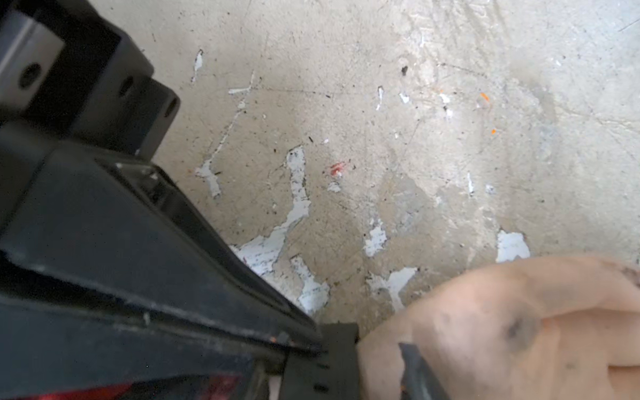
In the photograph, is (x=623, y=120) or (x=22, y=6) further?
(x=623, y=120)

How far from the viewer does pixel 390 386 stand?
10.4 cm

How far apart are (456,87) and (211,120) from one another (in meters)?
0.12

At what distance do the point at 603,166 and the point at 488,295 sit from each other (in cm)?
11.8

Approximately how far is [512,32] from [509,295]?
137 mm

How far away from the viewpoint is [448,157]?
0.17 m

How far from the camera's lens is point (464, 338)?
10.6cm

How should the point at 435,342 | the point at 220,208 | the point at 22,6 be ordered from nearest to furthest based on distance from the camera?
the point at 22,6 → the point at 435,342 → the point at 220,208

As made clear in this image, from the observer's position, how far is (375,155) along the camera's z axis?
0.17 meters

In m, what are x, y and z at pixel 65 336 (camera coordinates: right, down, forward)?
(-0.051, 0.025, 0.077)

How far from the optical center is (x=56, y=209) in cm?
7.2

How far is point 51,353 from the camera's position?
0.250 feet

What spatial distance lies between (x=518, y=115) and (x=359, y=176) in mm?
86

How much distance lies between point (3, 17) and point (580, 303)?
166mm

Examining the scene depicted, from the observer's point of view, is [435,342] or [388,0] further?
[388,0]

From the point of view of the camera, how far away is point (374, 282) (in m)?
0.16

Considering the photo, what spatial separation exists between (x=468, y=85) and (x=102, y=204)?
0.16 m

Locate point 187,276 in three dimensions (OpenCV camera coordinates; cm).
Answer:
(-3.0, 1.6, 8.6)

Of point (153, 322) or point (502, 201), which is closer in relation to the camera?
point (153, 322)

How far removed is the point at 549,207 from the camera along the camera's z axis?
0.17 metres

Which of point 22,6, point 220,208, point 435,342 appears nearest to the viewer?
point 22,6

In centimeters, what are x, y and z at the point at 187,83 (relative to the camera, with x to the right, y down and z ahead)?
(-6.3, -5.3, 17.3)

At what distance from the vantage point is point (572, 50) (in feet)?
0.59
